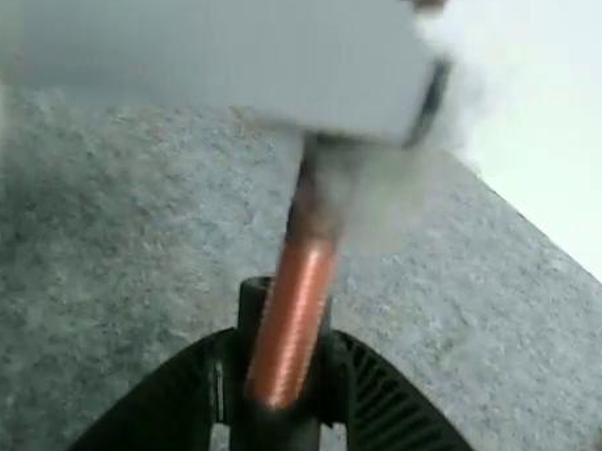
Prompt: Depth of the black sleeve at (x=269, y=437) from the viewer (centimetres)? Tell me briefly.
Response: Along the camera's viewing axis, the black sleeve at (x=269, y=437) is 11.7 cm out.

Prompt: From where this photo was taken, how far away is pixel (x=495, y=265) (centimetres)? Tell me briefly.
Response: Measured from the camera, pixel (x=495, y=265) is 38.2 cm away.

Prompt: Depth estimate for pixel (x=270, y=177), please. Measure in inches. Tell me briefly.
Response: In this image, the depth of pixel (x=270, y=177) is roughly 13.5 in.

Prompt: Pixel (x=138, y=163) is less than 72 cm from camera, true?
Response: yes

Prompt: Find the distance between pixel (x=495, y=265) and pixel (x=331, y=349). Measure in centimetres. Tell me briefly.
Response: The Euclidean distance from pixel (x=495, y=265) to pixel (x=331, y=349) measures 28.5 cm.

